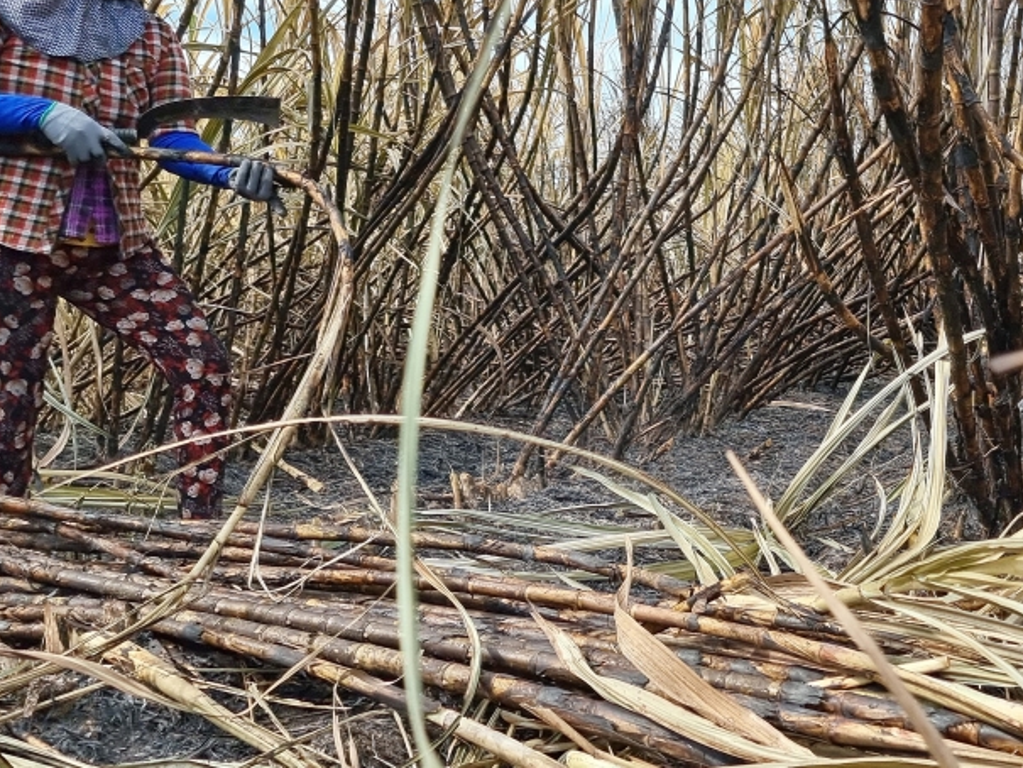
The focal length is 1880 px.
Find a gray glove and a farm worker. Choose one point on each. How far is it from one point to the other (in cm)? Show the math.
Gray glove: pixel (78, 134), depth: about 408.7 cm
Farm worker: pixel (78, 197), depth: about 441.3 cm
Offset in the image plane: about 12.7 cm
Depth offset = 441.3 - 408.7 = 32.6 cm
Distance = sqrt(offset in the image plane^2 + depth offset^2) = sqrt(12.7^2 + 32.6^2) = 35.0 cm
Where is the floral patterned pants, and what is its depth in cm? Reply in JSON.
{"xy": [114, 303], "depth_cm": 459.8}
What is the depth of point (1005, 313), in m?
3.583
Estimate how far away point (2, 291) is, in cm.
445.8
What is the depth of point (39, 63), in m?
4.409
